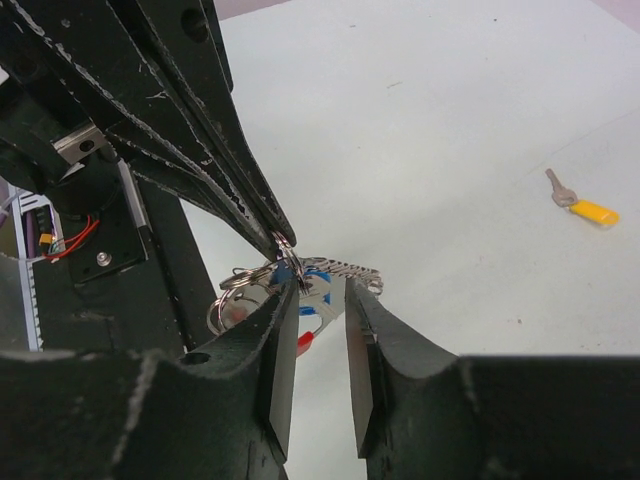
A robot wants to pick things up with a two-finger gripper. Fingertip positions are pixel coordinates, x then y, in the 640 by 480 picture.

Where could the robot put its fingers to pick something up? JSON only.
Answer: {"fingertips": [[574, 226], [600, 200]]}

